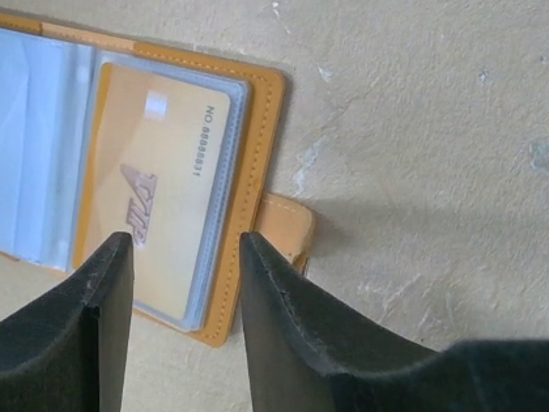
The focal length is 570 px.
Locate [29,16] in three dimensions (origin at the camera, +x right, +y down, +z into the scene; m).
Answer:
(-0.099, -0.076, 0.214)

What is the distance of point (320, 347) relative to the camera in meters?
0.077

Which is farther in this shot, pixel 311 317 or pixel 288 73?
pixel 288 73

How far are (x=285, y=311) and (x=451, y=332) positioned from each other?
0.382 ft

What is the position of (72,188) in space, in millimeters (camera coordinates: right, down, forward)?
(-81, -7, 220)

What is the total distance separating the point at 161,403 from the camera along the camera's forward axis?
23.6 cm

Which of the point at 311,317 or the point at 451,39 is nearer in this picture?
the point at 311,317

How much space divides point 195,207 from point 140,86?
0.048 meters

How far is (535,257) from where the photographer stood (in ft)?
0.591

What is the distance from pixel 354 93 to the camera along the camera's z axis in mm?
184

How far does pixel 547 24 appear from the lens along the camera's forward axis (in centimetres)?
16.5

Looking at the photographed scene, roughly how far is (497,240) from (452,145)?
0.103 ft

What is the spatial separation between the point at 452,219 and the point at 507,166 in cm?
2.2

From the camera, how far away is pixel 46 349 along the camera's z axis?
7.1cm

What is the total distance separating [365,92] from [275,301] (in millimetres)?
104

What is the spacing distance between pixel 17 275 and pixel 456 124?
0.193 m

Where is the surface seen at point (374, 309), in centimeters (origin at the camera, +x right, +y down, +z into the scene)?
(3.3, 3.4, 19.9)

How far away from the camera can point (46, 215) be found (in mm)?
226

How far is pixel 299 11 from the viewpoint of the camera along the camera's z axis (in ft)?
0.602

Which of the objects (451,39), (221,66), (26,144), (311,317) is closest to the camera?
(311,317)

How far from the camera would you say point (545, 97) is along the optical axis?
170mm

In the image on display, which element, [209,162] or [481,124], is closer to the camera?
[481,124]

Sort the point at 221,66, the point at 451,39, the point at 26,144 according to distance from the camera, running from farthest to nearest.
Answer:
the point at 26,144
the point at 221,66
the point at 451,39
